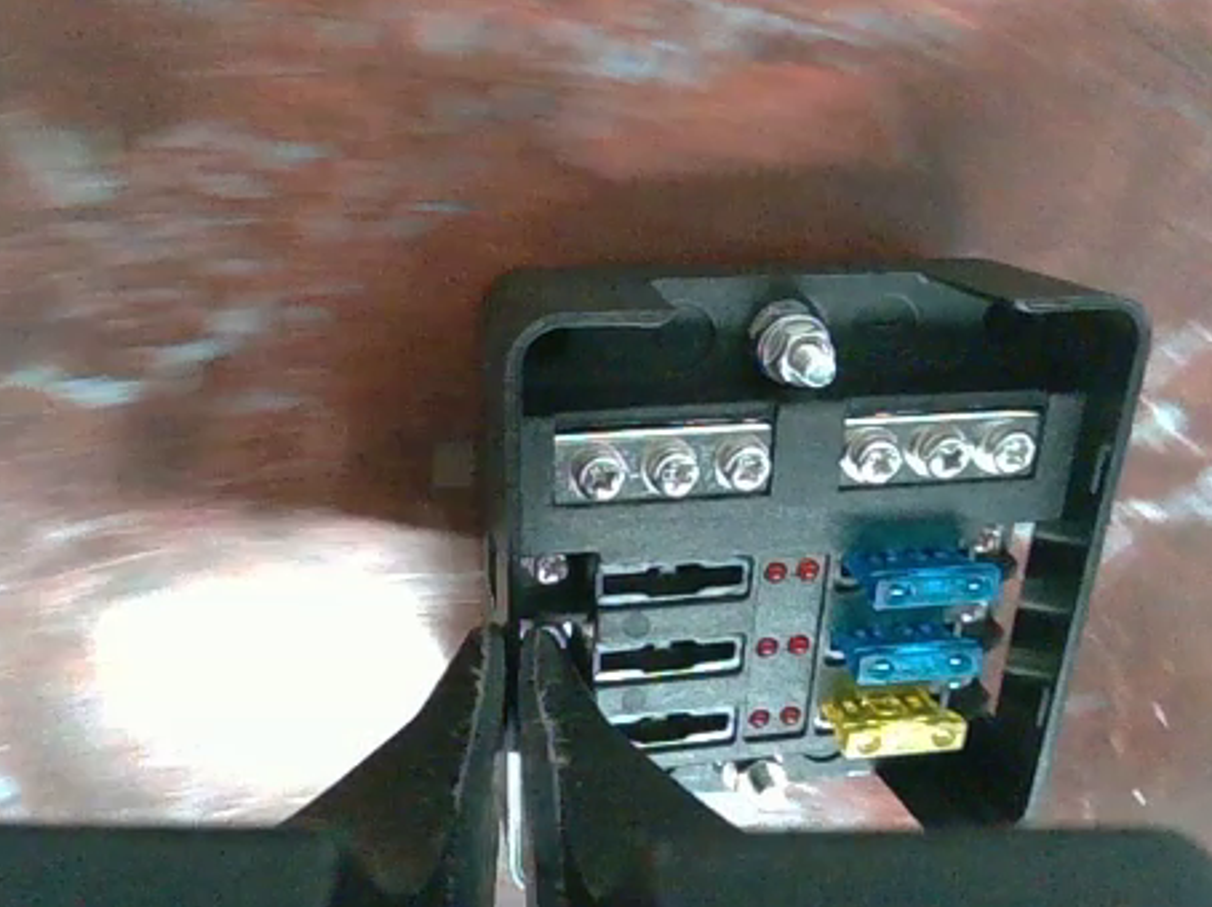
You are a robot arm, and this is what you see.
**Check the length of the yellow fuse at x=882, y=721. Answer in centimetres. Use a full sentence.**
The maximum extent of the yellow fuse at x=882, y=721 is roughly 2.0 cm.

